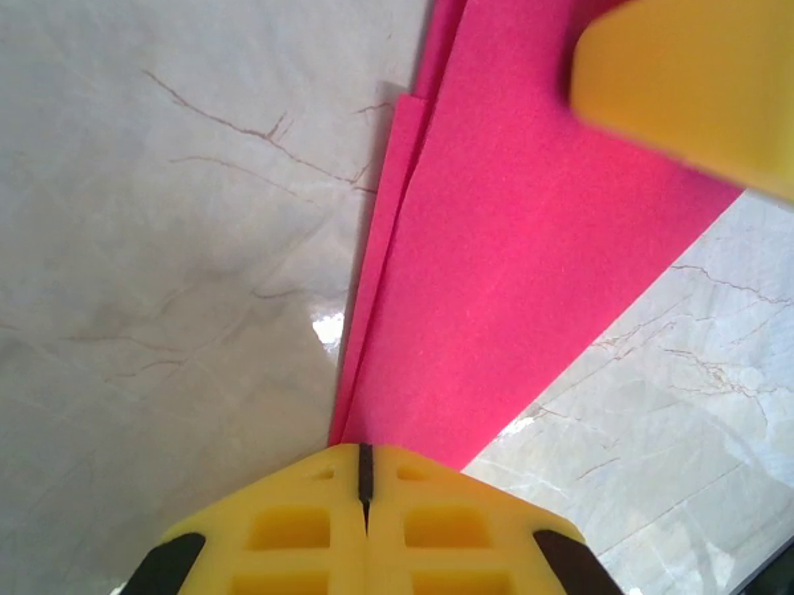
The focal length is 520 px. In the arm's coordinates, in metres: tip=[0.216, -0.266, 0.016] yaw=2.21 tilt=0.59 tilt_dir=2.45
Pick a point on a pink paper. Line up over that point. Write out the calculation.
Pink paper: at (538, 223)
Spot straight below the gripper: (358, 467)
Offset right in the image ≈ 0.039 m
Offset up in the image ≈ 0.041 m
Image right, in the arm's axes = (cos(yaw), sin(yaw)) = (cos(2.21), sin(2.21)) = (-0.597, 0.803)
Image up, in the arm's axes = (-sin(yaw), cos(yaw)) = (-0.803, -0.597)
Move = offset right * image right + offset up * image up = 0.039 * (-0.597, 0.803) + 0.041 * (-0.803, -0.597) = (-0.056, 0.007) m
Target = tip + move = (0.216, -0.266) + (-0.056, 0.007) = (0.160, -0.259) m
Distance to move = sqrt((-0.056)^2 + 0.007^2) = 0.056 m
Lined up to begin with (within 0.02 m)? 0.056 >= 0.02, so no
